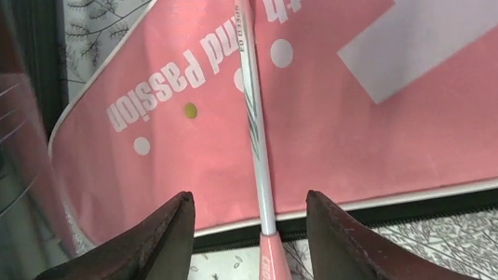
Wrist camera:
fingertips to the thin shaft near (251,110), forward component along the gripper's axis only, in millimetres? Approx. 50 millimetres.
